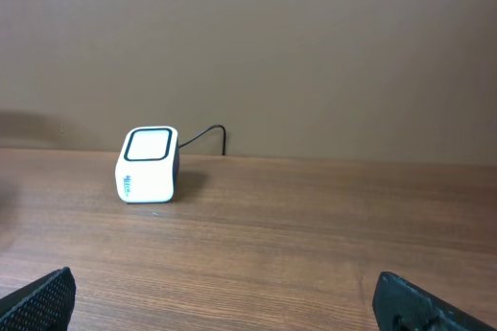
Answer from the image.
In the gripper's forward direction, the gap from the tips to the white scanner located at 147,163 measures 37.0 centimeters.
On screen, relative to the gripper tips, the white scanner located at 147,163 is higher.
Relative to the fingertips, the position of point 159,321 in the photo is lower.
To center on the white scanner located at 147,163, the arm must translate left.
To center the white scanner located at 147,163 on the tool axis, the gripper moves 12.2 centimeters to the left and 11.7 centimeters down.
